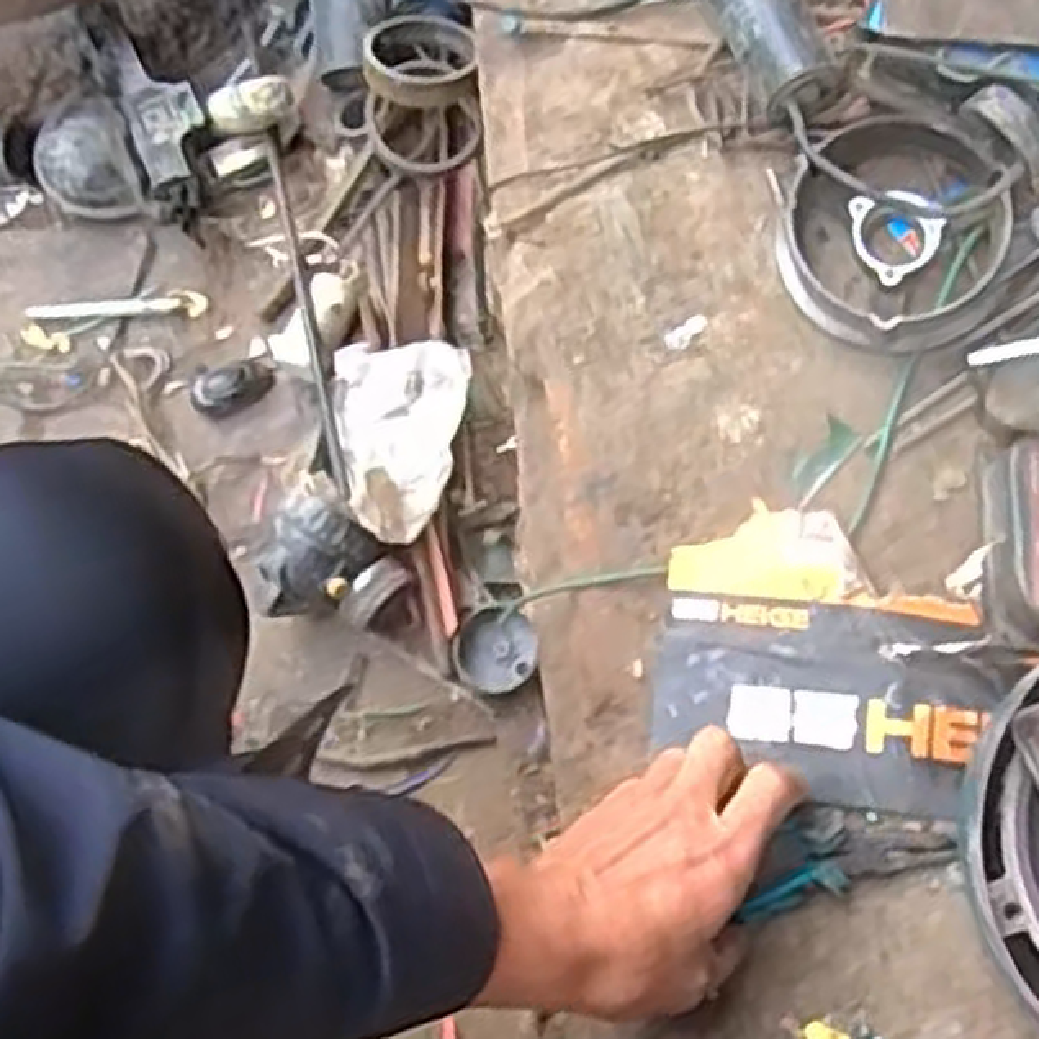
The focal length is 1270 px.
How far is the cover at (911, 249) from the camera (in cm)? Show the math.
Endpoints: (774, 234), (1015, 234)
Real size ≈ 13.2 cm
Size in pixels = 1015 - 774 = 241 px
Distance = focal length × real size / size in pixels = 1270 × 13.2 / 241 = 69.6 cm
